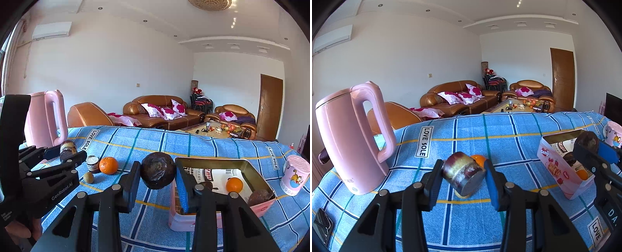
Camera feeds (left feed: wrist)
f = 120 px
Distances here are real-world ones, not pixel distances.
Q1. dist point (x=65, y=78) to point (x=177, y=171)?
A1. 233 cm

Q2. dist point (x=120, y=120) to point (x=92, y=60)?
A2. 148 cm

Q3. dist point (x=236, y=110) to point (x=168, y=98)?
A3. 212 cm

